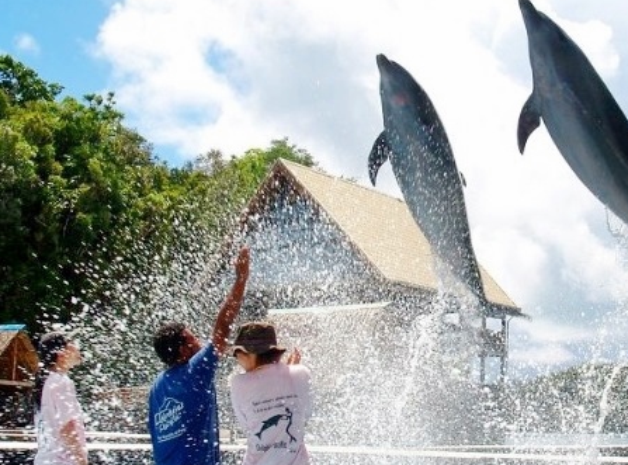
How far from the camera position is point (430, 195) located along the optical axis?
22.8 feet

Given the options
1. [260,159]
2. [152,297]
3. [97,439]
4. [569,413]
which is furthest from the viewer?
[260,159]

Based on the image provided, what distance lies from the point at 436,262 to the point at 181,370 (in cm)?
301

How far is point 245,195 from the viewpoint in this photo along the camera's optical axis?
38802 mm

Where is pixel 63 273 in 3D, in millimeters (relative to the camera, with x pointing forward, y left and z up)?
(38585, 9650, -1592)

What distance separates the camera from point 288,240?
85.1ft

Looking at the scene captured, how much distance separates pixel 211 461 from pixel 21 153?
112 ft

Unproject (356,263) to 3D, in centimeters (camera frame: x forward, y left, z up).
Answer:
(2421, -105, -77)

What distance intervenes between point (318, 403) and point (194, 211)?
19846 mm

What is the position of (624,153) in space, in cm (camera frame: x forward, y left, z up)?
(653, -210, 53)

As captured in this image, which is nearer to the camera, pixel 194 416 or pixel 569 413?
pixel 194 416

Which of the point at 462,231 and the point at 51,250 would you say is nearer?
the point at 462,231

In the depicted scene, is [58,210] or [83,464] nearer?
[83,464]

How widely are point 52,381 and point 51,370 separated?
75 mm

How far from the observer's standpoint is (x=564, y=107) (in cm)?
644

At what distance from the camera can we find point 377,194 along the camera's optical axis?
28.5 meters

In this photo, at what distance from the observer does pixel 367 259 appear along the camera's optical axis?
24004mm

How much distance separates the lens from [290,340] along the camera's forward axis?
22710 millimetres

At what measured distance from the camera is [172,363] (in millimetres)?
4881

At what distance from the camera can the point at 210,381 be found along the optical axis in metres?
4.68

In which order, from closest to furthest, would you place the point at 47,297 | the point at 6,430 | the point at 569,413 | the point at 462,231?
the point at 462,231 < the point at 569,413 < the point at 6,430 < the point at 47,297

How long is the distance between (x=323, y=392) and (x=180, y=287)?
1048 cm

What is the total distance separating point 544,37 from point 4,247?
33.1m
